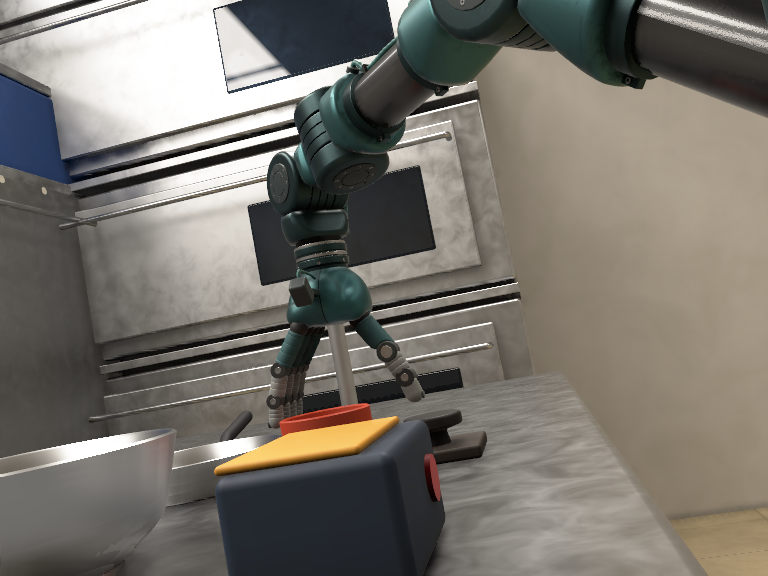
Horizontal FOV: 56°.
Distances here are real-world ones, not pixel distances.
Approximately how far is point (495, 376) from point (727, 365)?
170.3cm

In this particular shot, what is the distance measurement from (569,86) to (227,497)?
3.526m

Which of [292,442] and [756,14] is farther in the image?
[292,442]

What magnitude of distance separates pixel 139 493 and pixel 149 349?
2.072m

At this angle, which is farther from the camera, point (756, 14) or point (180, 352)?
point (180, 352)

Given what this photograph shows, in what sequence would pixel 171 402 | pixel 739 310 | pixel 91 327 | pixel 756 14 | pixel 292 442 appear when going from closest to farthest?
pixel 756 14 → pixel 292 442 → pixel 171 402 → pixel 91 327 → pixel 739 310

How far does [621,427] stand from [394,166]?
1.901 meters

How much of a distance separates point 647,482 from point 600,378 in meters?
0.531

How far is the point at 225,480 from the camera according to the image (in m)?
0.421

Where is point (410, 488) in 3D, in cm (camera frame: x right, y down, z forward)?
(1.6, 11.8, 42.8)

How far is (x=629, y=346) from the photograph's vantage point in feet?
11.449

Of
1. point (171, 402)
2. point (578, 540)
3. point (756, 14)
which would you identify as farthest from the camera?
point (171, 402)

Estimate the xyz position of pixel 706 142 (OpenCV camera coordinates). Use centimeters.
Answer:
(154.1, -69.5, 346.6)

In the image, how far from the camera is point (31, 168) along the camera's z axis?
241.4cm

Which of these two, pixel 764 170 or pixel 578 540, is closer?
pixel 578 540

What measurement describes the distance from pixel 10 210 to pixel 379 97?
1.950 m

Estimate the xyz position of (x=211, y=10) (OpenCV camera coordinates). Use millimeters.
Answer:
(-596, -959, 2507)

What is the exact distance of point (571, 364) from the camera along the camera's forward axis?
11.607ft

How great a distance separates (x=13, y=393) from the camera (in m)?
2.091

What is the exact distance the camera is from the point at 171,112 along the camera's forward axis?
2518mm

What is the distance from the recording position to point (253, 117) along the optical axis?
249.6 cm

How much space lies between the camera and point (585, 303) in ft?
11.610

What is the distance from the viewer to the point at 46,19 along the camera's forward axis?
2.671 meters
